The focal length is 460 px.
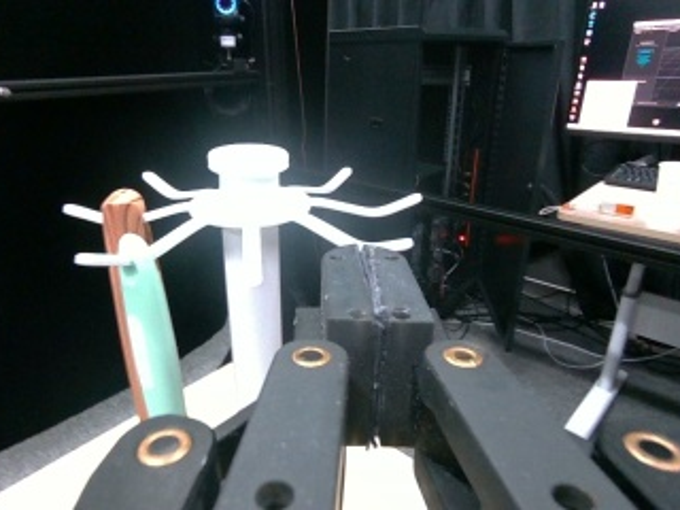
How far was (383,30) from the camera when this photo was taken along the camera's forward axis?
1381 mm

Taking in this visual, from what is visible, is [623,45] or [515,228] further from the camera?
[623,45]

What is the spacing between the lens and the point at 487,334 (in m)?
1.941

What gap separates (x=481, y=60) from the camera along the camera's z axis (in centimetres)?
182.8

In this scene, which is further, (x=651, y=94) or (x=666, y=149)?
(x=666, y=149)

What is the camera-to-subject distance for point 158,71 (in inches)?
48.80

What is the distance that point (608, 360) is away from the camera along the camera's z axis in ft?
5.010

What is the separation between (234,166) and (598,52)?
1.486 meters

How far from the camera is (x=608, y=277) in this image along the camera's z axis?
185.7 centimetres

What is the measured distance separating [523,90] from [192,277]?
1281mm

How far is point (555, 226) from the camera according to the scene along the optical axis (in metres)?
0.986

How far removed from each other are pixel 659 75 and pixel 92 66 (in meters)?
1.450

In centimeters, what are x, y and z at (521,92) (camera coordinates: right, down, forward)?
(61.7, -55.4, 159.4)

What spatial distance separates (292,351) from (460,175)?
2.047 metres

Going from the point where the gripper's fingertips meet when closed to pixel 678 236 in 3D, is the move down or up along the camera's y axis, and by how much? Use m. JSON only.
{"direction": "up", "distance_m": 0.042}

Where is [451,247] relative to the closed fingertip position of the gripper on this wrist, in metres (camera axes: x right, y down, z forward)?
(0.487, -0.040, 1.959)

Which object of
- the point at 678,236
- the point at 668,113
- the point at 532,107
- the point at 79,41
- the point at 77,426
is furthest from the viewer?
the point at 532,107

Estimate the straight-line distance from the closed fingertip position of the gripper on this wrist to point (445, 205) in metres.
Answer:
1.071

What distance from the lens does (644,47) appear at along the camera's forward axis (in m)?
1.239

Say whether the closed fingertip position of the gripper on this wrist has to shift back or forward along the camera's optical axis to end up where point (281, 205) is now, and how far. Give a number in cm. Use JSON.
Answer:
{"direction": "forward", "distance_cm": 2.8}

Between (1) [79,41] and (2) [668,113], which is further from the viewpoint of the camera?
(2) [668,113]

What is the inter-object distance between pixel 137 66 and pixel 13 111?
0.326 m

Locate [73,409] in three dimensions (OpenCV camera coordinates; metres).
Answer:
(-0.778, 0.449, 1.306)

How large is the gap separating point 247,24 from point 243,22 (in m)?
0.014

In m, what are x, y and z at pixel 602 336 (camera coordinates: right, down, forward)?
(1.064, 0.333, 1.916)

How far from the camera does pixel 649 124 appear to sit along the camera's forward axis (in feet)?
4.179

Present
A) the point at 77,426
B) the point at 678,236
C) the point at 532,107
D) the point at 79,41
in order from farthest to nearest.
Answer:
1. the point at 532,107
2. the point at 77,426
3. the point at 79,41
4. the point at 678,236
